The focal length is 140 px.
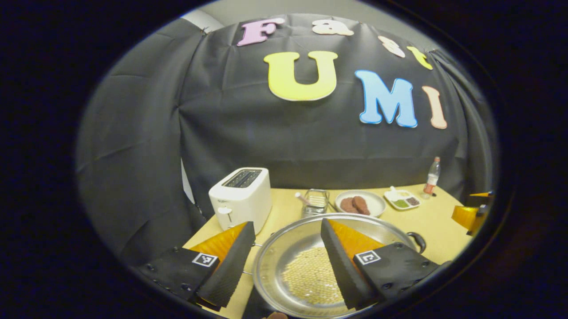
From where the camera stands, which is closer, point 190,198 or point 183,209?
point 183,209

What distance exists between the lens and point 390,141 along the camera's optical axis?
0.557 meters

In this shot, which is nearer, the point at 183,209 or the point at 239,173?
the point at 239,173

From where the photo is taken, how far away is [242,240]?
10.3 cm

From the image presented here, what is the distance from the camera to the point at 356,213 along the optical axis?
17.66 inches

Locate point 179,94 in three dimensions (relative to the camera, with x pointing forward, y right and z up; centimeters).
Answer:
(56.0, -60.6, 44.5)

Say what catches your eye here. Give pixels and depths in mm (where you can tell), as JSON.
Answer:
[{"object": "wire rack", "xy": [315, 202]}, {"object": "steel pot", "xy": [284, 248]}, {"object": "white toaster", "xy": [242, 197], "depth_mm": 329}, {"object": "black induction cooktop", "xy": [254, 305]}, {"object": "black side handle", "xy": [417, 241]}]

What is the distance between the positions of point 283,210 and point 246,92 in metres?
0.616

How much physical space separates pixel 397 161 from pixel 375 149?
0.163m

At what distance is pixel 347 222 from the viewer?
27.8 cm

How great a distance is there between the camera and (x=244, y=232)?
116 mm

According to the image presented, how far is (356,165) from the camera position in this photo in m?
0.614

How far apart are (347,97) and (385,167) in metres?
0.431

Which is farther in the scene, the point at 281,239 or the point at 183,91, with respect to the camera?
the point at 183,91

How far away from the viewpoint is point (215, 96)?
0.590 m

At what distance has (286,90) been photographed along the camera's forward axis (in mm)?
563

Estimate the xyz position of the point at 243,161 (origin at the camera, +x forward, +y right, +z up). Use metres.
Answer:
(0.681, -0.198, 0.005)

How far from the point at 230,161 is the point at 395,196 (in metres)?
0.839
